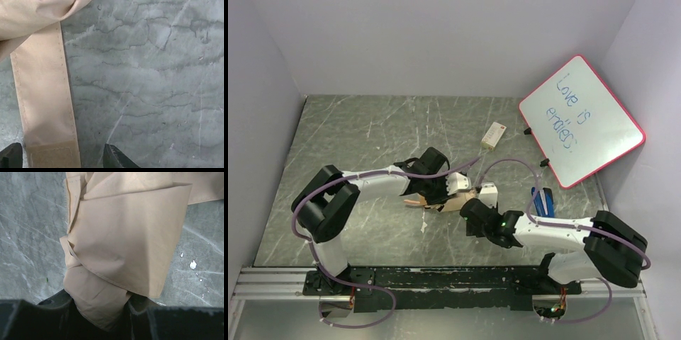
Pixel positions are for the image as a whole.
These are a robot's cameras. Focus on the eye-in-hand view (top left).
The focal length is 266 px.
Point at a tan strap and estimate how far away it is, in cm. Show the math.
Location: (47, 111)
Endpoints: (21, 116), (72, 108)
Apparent span = √((72 − 21)² + (116 − 108)²) = 52 px
Real span ≈ 3.0 cm
Distance from the camera = focal length × real span ÷ apparent span = 266 × 3.0 ÷ 52 = 15.3 cm
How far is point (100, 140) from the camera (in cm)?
15.2
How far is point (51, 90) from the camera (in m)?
0.149
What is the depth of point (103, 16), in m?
0.138
